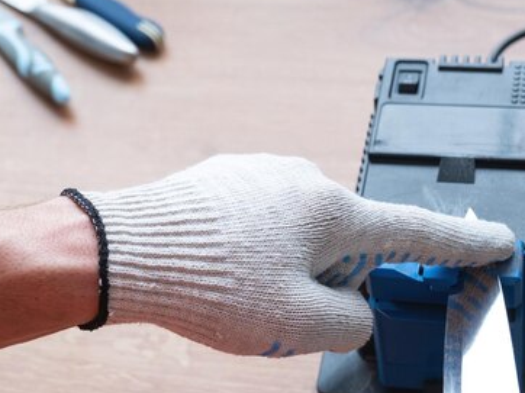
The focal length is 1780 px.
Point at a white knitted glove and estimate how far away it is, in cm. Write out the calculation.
Position in the image: (267, 254)
Endpoints: (110, 257), (511, 251)
Span in the image = sqrt((511 - 110)^2 + (257 - 251)^2) = 401 px
Physical span ≈ 22.0 cm
Depth = focal length * physical span / span in the image = 1780 * 22.0 / 401 = 97.7 cm
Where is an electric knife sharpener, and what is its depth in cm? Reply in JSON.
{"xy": [503, 183], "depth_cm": 102.4}
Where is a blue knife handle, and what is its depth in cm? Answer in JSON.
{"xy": [121, 18], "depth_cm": 130.1}
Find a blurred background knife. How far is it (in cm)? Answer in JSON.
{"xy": [47, 12], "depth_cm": 131.2}
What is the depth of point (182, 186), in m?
1.001
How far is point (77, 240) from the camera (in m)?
0.982
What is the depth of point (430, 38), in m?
1.271
